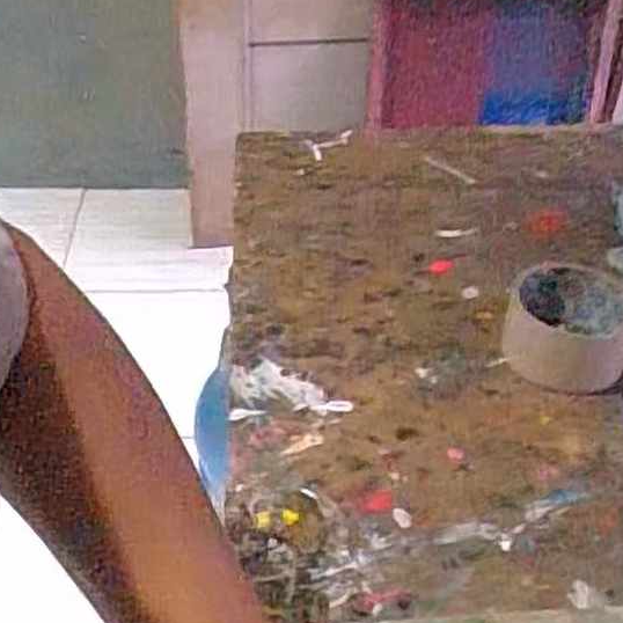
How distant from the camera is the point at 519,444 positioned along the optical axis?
539 mm

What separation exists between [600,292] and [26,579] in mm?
777

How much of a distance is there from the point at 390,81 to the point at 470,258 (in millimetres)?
1257

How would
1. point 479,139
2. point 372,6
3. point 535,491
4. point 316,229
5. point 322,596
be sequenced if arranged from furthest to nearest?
point 372,6
point 479,139
point 316,229
point 535,491
point 322,596

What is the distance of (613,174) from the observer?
0.765m

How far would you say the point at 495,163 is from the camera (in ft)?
2.674

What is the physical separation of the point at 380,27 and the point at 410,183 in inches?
41.52

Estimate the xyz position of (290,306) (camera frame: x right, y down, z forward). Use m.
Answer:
(-0.016, -0.004, 0.639)

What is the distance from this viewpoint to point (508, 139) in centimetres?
85.9

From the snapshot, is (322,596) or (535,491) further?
(535,491)

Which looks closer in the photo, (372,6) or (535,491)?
(535,491)

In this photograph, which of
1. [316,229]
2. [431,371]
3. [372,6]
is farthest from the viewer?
[372,6]

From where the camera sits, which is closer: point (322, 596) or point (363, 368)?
point (322, 596)

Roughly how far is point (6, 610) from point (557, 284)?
2.645ft

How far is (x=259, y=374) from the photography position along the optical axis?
0.579 m

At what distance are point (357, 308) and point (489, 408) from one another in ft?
0.431

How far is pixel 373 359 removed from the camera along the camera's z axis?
59.4 cm

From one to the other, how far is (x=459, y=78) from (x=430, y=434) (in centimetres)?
141.6

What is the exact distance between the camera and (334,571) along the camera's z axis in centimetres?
46.0

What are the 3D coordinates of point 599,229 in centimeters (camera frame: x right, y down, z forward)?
(23.4, -6.6, 70.3)

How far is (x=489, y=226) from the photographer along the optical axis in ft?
2.428

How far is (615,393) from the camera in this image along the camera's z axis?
57.2 centimetres

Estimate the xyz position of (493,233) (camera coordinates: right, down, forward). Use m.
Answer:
(0.155, -0.066, 0.731)
